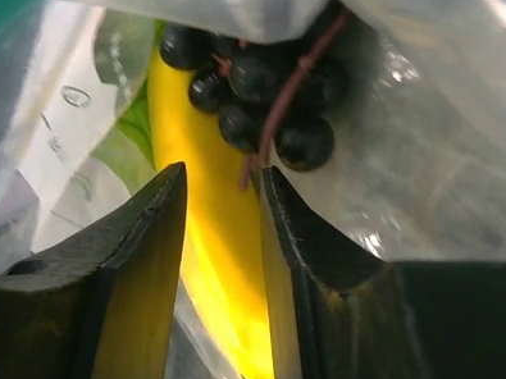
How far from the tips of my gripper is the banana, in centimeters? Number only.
4
